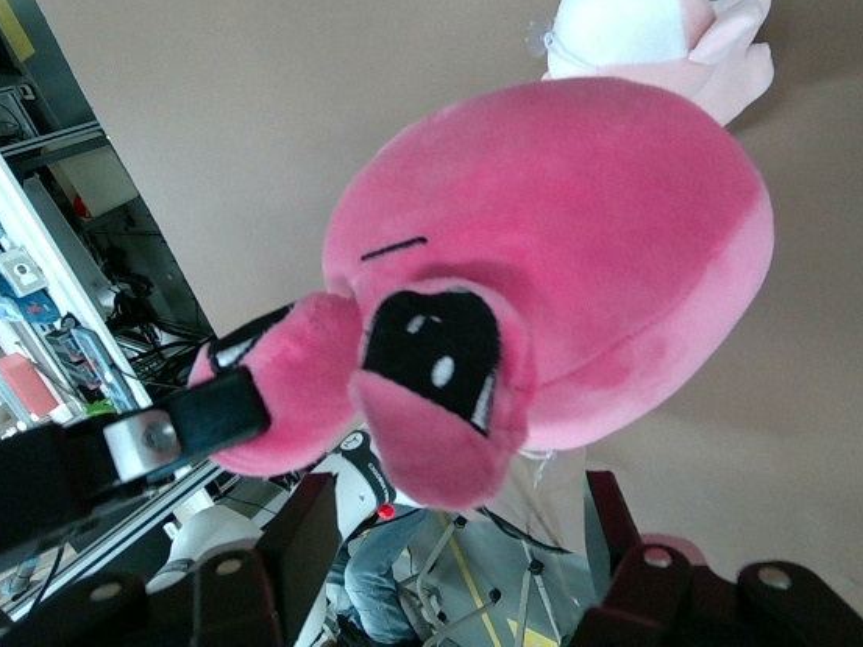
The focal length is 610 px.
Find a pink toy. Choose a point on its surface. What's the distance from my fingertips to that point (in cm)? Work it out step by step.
Where the fingertips would meet: pixel (458, 495), depth ≈ 16.4 cm
Pink toy: pixel (551, 248), depth ≈ 11.3 cm
Ahead = object depth − fingertip depth = 11.3 − 16.4 = -5.1 cm
Right of the fingertips ≈ 2.1 cm
Down from the fingertips ≈ -6.5 cm
Total distance = √(ahead² + right² + down²) = √((-5.1)² + 2.1² + (-6.5)²) = 8.5 cm
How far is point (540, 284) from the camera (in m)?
0.11
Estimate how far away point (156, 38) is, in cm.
95.6
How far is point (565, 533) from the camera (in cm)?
95.6
